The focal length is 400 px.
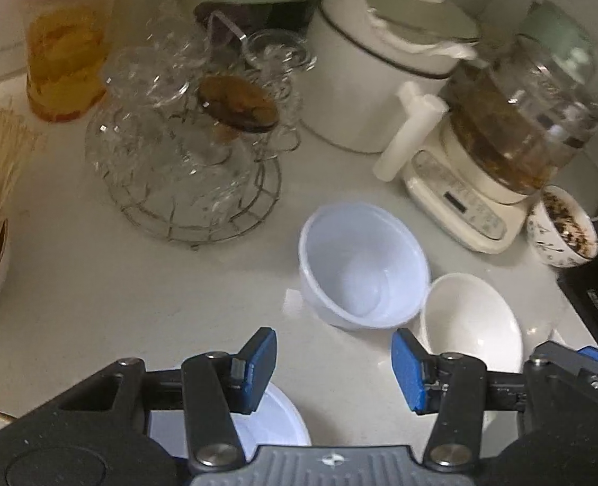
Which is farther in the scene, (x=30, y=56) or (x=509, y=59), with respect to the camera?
(x=509, y=59)

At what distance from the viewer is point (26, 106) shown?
344mm

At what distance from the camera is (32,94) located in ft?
1.06

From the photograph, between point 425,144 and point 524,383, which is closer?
point 524,383

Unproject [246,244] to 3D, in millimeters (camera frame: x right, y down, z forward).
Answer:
(-46, 1, 349)

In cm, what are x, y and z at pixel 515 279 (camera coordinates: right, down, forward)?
(26.7, 4.5, 44.2)

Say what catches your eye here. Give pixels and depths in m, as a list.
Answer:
- translucent plastic bowl (363, 273): 0.367 m
- white plate (278, 421): 0.248 m
- white ceramic bowl (474, 320): 0.365 m

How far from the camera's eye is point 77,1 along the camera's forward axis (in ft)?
0.87

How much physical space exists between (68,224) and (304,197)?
0.23 meters

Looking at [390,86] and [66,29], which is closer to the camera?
[66,29]

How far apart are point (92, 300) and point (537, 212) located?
502 millimetres

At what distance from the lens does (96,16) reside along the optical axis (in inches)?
11.65

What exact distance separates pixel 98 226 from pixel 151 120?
11.4cm

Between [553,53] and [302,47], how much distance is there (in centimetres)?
29.1

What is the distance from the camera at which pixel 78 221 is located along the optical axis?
12.04 inches

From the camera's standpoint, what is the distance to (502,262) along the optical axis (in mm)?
450

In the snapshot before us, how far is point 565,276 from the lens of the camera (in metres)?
0.47

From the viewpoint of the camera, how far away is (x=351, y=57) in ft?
1.17
